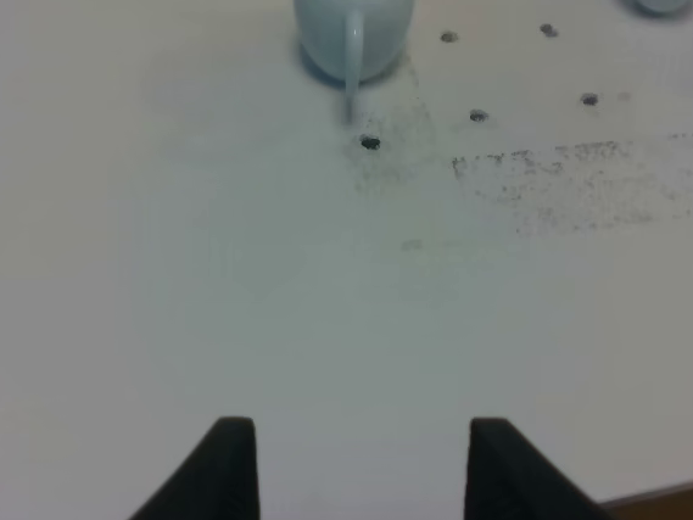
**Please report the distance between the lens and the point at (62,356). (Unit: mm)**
359

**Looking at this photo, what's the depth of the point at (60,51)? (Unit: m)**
0.468

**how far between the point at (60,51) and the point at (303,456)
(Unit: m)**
0.302

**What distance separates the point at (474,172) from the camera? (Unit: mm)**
425

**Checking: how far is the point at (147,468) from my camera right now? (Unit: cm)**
33.1

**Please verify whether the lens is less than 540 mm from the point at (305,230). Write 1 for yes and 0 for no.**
1

